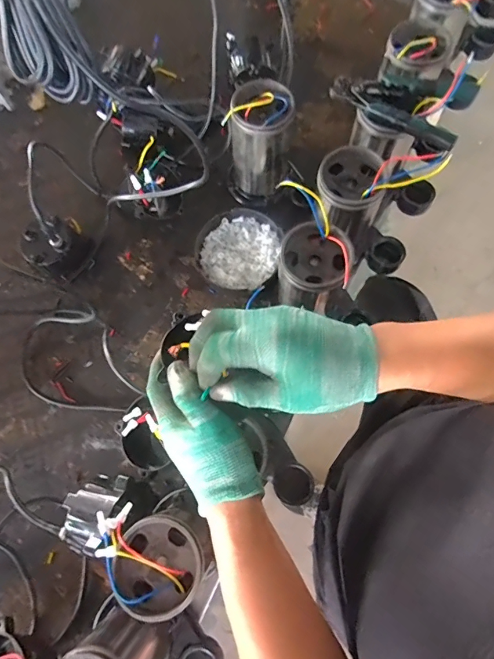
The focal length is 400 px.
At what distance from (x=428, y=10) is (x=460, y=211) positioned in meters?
0.991

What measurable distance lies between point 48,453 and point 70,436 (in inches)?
1.52

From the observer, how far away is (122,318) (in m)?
0.667

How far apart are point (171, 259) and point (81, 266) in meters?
0.153

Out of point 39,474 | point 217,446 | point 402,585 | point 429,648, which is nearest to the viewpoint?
point 429,648

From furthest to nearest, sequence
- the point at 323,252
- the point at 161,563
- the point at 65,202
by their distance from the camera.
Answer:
the point at 65,202, the point at 323,252, the point at 161,563

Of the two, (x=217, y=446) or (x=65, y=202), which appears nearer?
(x=217, y=446)

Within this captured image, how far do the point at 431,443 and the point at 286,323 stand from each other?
17.5cm

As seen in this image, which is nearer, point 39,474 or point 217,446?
point 217,446

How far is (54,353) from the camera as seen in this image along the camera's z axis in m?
0.648

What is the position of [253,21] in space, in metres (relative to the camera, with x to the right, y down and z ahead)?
(0.013, -0.656, 0.849)

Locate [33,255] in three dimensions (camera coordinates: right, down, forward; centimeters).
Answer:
(-33.8, -11.7, 63.2)

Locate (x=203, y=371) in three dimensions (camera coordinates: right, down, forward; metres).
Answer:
(-0.034, 0.033, 0.314)

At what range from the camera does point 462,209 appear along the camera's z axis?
146.3cm

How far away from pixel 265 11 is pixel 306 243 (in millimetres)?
664

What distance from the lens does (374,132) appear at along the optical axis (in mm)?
549

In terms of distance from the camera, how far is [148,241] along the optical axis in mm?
706

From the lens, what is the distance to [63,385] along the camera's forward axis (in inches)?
24.83

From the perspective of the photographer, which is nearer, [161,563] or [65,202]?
[161,563]

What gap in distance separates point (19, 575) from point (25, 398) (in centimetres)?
24.9

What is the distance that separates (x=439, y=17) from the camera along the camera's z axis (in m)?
0.617

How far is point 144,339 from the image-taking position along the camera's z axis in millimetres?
656

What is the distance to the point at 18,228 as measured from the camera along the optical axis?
0.721 meters
